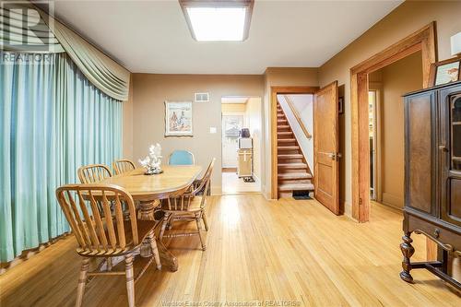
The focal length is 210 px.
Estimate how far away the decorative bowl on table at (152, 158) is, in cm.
228.4
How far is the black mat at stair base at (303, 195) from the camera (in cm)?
409.8
